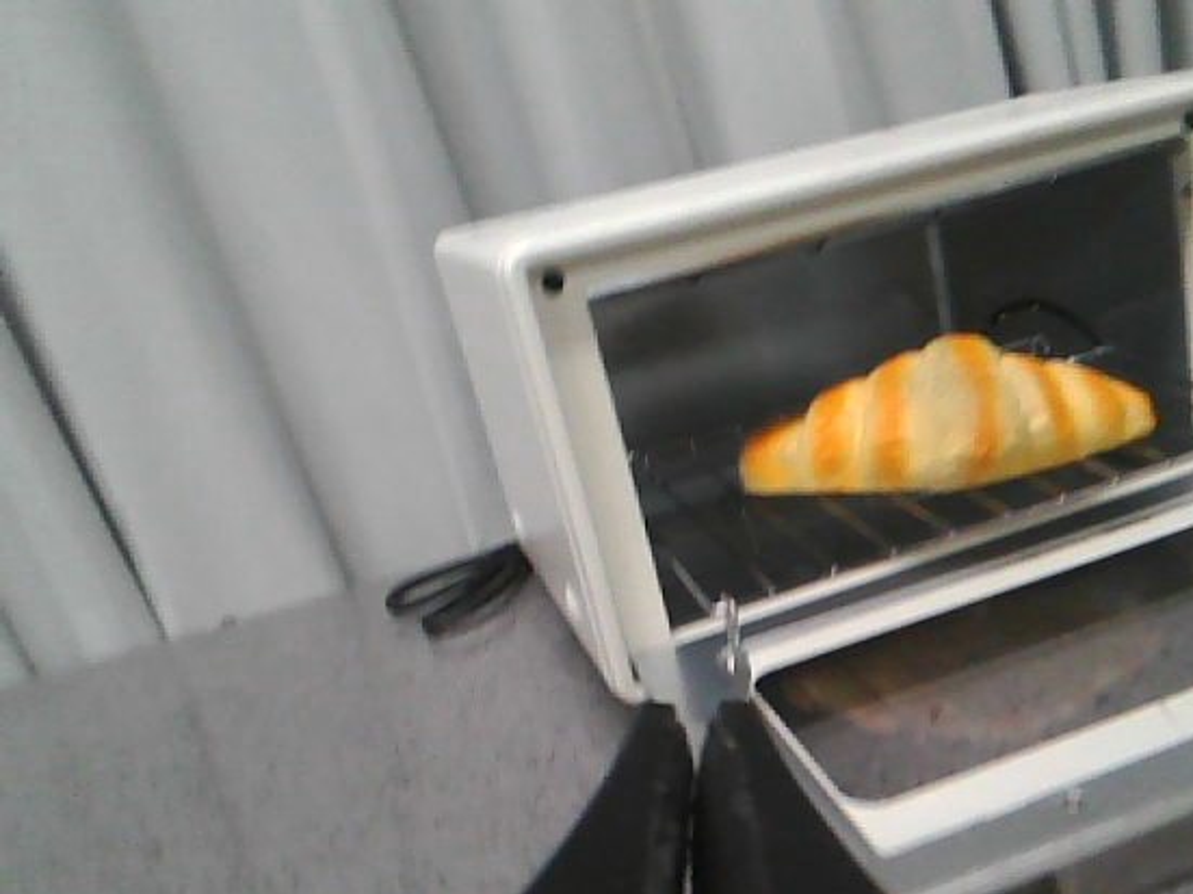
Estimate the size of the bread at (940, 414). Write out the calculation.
Physical span ≈ 14.3 cm
Opposite edges: (740, 467), (1103, 373)
Span in pixels = √((1103 - 740)² + (467 - 373)²) = 375 px
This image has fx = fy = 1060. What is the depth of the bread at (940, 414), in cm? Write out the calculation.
Distance = focal length · physical span / span in pixels = 1060 · 14.3 / 375 = 40.4 cm
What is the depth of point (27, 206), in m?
0.57
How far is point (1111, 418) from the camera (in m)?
0.40
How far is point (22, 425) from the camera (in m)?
0.59
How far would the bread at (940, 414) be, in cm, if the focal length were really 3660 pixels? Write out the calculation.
Distance = focal length · physical span / span in pixels = 3660 · 14.3 / 375 = 139.6 cm
